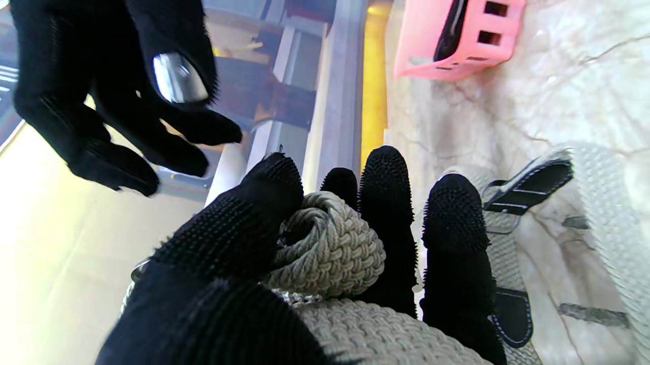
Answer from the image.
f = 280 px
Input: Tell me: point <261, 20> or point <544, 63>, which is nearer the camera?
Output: Point <544, 63>.
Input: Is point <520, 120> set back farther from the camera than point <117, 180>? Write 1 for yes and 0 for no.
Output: 1
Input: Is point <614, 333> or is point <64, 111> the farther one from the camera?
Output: Point <614, 333>.
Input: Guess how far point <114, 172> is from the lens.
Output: 0.128 m.
